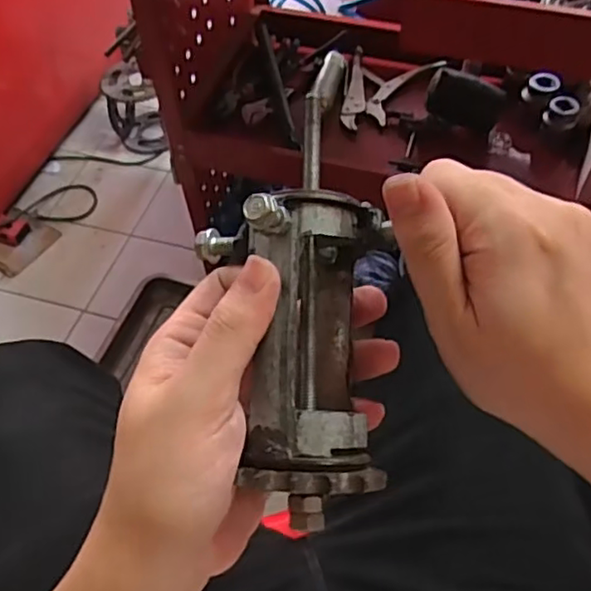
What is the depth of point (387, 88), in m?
0.943
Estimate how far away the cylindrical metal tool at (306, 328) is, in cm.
24.0
